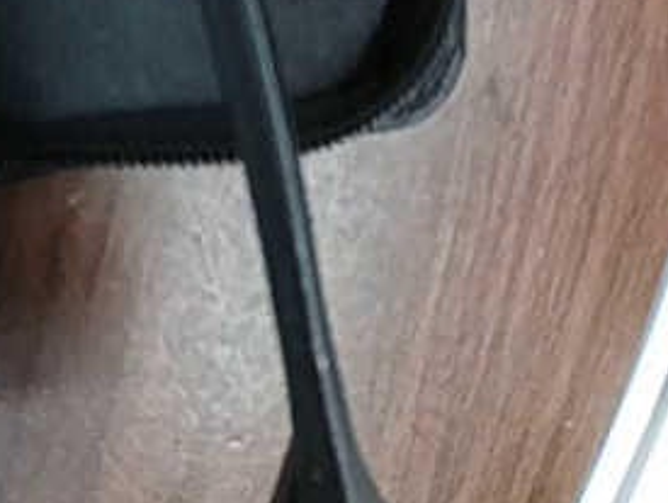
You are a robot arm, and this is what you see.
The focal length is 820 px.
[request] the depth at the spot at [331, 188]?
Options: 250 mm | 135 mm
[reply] 135 mm
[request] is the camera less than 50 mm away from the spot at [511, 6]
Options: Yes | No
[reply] No
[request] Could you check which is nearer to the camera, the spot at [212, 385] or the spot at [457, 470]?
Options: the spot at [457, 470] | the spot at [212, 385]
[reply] the spot at [212, 385]
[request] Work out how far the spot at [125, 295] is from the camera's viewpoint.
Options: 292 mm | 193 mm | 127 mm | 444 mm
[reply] 127 mm
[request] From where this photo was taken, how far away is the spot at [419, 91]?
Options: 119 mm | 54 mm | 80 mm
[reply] 119 mm
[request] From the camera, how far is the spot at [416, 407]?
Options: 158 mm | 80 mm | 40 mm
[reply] 158 mm
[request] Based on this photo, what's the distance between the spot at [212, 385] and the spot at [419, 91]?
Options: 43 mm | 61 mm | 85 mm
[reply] 61 mm
